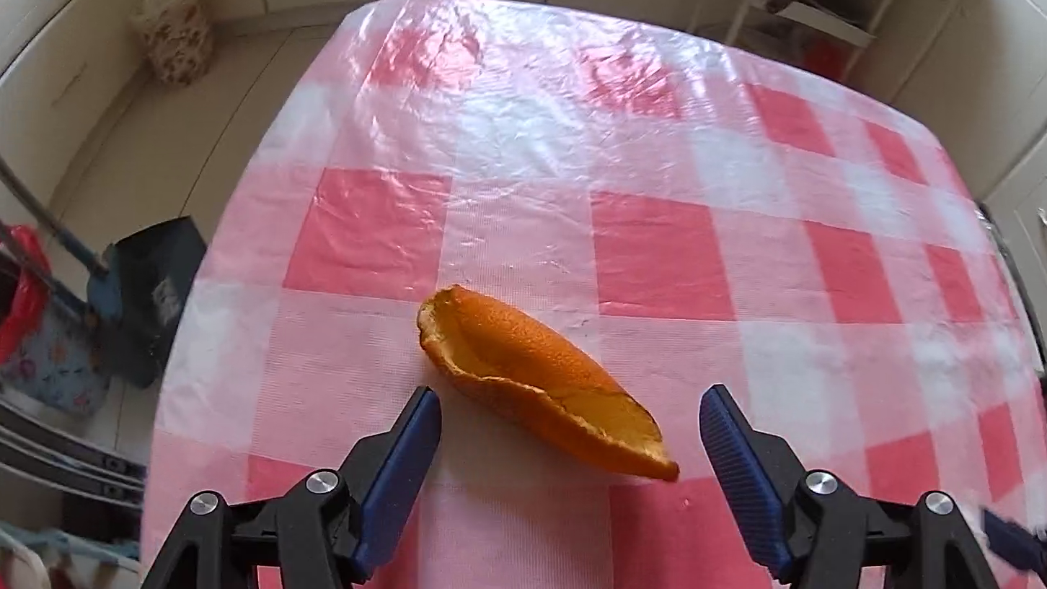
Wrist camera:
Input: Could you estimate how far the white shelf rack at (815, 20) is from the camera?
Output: It's roughly 68.2 cm from the lens.
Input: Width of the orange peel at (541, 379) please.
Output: About 2.6 cm.
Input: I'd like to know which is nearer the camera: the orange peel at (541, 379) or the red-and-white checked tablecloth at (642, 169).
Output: That would be the orange peel.
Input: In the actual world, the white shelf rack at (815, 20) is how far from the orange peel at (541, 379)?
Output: Estimated: 93.3 cm.
